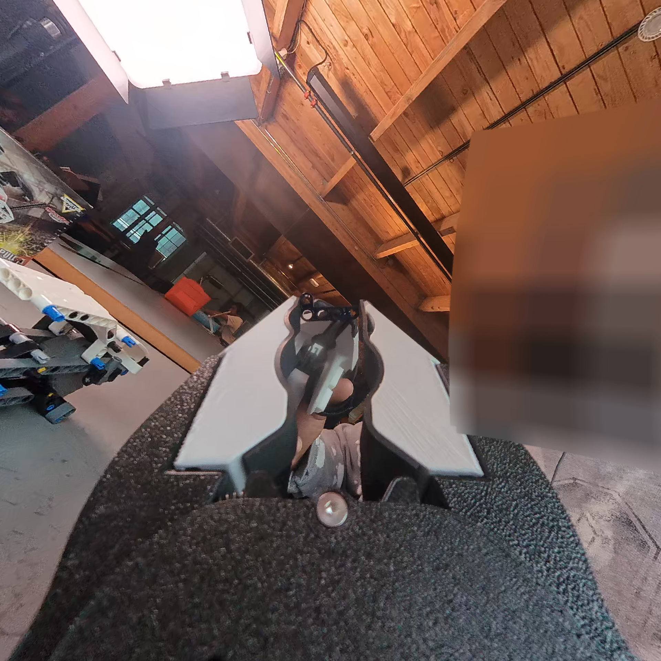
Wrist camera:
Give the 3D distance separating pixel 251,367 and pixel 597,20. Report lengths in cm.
278.7 centimetres
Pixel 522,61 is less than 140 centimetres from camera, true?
No
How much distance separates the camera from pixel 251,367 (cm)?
9.0 centimetres
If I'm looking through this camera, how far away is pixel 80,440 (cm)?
21.1 centimetres
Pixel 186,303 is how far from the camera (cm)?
262.5 centimetres
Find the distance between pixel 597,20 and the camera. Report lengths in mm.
1579 millimetres
